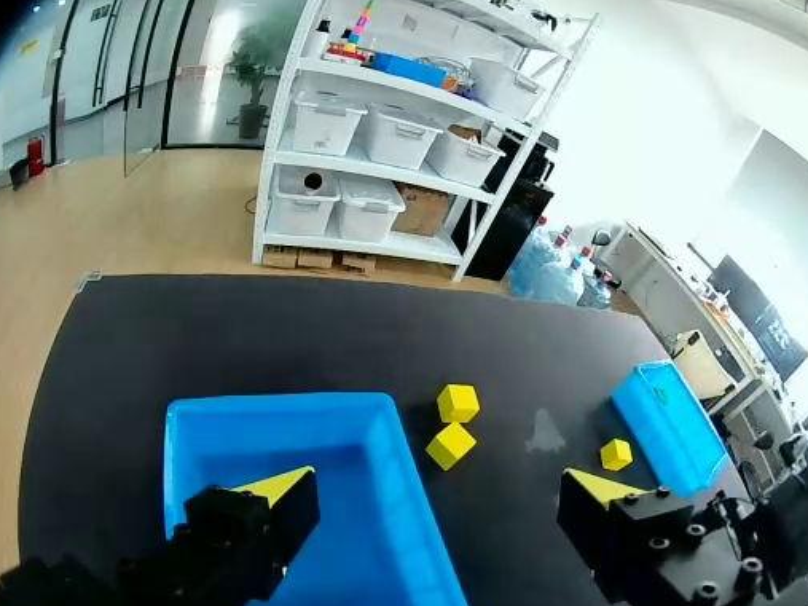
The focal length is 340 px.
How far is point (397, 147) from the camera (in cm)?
121.9
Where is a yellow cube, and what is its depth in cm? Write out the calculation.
Position in the image: (451, 440)
Opposite edges: (434, 459), (466, 431)
Span in the image = √((466 - 434)² + (459 - 431)²) = 43 px
True span ≈ 4.1 cm
Distance = focal length × true span / span in the image = 340 × 4.1 / 43 = 32.4 cm
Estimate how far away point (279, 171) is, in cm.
119.0
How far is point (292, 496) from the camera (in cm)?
8.7
